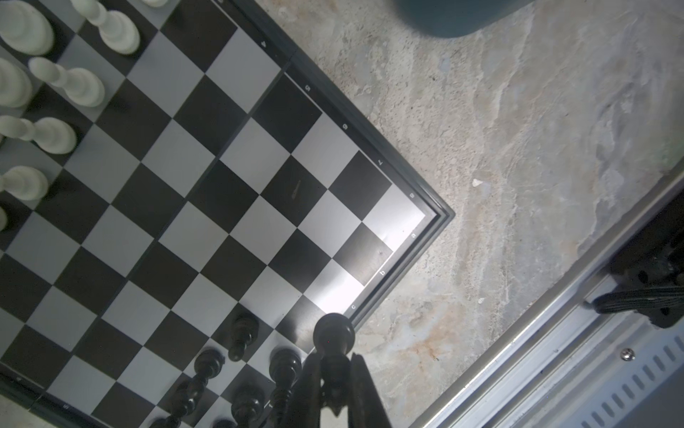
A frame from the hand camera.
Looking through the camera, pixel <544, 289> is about 7 inches away.
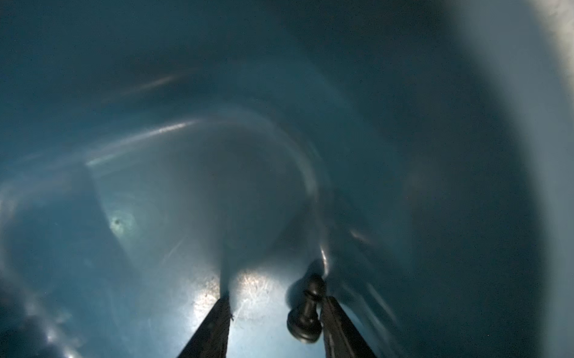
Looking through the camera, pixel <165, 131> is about 3 inches away.
